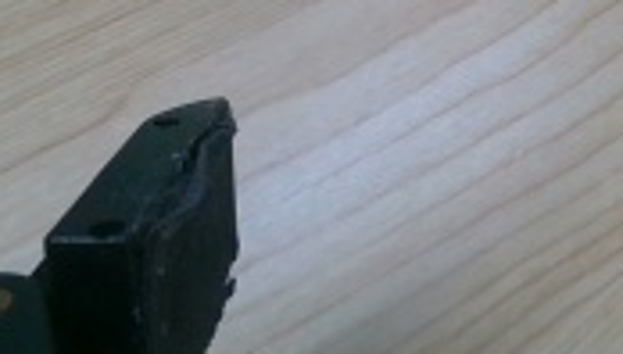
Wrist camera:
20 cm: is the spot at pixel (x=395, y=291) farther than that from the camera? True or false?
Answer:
false
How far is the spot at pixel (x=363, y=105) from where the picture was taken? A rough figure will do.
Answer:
16 cm
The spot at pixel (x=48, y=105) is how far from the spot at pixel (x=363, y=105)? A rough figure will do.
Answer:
6 cm
